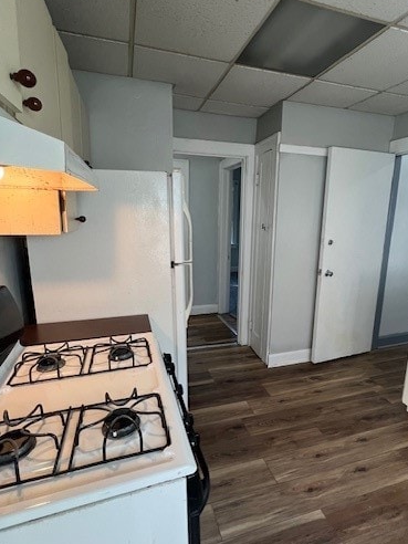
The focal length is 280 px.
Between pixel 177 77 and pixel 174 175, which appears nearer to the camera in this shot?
pixel 174 175

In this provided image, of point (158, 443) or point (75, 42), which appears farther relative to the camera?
point (75, 42)

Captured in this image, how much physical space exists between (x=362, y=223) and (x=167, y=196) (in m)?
2.00

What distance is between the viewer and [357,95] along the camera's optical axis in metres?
2.14

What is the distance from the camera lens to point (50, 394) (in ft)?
3.00

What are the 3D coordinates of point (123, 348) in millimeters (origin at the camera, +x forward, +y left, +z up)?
(1174, 332, -317)

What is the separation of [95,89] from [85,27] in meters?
0.55

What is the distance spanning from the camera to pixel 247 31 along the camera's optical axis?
140 centimetres

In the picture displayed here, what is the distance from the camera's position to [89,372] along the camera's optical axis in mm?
1021

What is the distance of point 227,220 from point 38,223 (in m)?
2.87

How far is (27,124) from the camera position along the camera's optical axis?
875 millimetres

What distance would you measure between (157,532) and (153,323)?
1075 millimetres

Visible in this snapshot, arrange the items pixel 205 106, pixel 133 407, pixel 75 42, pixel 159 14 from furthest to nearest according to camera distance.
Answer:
pixel 205 106, pixel 75 42, pixel 159 14, pixel 133 407

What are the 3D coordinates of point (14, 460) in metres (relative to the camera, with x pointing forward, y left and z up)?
(0.63, 0.41, -0.41)

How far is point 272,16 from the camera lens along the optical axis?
4.28 ft

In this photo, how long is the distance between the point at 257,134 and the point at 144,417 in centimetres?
275

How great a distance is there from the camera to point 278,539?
4.23 feet

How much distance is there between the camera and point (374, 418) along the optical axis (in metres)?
2.03

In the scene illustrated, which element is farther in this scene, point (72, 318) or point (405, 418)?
point (405, 418)

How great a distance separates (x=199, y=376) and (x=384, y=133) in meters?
2.89

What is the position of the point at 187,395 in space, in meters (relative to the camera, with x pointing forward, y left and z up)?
(2.16, 0.12, -0.94)

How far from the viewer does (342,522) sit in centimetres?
135

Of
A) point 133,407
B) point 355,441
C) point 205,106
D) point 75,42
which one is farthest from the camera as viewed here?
point 205,106
